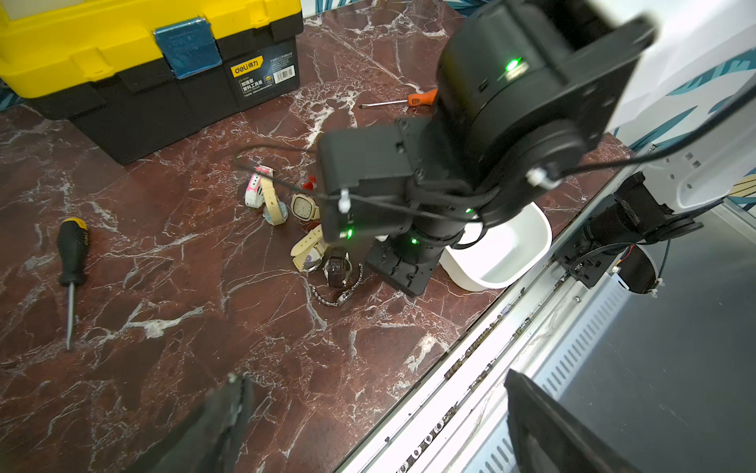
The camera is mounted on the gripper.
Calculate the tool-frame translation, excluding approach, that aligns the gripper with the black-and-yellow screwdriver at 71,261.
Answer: left 0.383 meters / down 0.088 meters
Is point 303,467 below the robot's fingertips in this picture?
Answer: yes
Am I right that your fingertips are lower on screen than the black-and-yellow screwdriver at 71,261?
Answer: yes
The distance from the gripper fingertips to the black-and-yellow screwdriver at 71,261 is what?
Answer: 0.450 meters
